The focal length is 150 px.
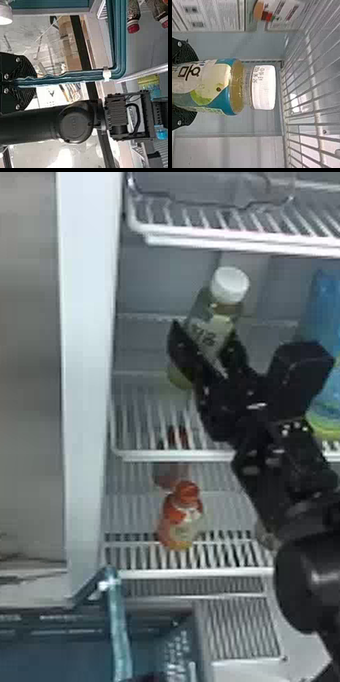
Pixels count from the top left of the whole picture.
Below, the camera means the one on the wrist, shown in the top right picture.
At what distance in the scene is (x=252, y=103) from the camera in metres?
0.138

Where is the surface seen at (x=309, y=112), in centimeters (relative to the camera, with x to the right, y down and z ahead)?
(8.0, 4.4, 23.3)

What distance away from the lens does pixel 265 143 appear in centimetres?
36.9

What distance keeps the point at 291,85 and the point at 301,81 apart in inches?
2.17

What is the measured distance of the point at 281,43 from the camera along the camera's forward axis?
12.76 inches

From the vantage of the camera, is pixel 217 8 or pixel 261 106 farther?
pixel 217 8

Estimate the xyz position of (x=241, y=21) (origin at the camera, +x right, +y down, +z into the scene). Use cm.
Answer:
(-2.4, -10.3, 24.8)

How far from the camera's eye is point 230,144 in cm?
36.5

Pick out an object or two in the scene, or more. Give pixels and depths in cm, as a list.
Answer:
- bottle (211, 87): 13.3 cm

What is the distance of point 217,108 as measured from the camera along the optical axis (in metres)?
0.138

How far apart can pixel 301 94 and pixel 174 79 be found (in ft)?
0.662

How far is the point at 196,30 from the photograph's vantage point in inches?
10.44

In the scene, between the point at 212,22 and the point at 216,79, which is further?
the point at 212,22

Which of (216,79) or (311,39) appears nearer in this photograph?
(216,79)

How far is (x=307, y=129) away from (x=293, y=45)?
0.192 meters

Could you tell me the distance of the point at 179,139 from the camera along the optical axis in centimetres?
36.1

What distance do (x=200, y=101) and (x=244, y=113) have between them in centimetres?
26.8

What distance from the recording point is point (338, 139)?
168 millimetres
